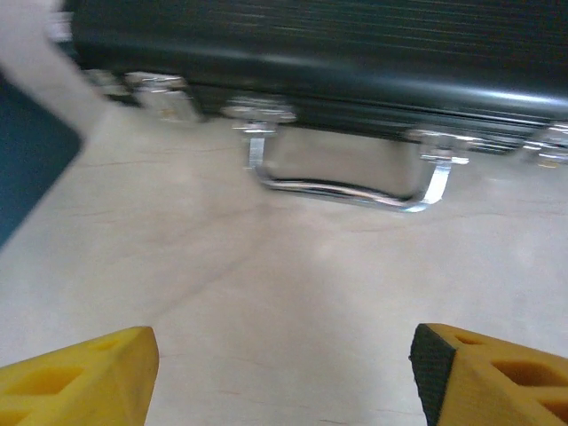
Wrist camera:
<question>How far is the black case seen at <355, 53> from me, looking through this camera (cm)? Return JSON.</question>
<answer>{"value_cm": 14.7}</answer>
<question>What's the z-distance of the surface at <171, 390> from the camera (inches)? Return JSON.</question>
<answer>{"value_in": 7.1}</answer>
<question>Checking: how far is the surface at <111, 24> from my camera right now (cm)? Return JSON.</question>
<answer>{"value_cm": 15.6}</answer>
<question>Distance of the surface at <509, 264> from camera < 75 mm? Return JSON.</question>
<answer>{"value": false}</answer>
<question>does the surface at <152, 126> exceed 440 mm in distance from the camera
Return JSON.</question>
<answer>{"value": false}</answer>
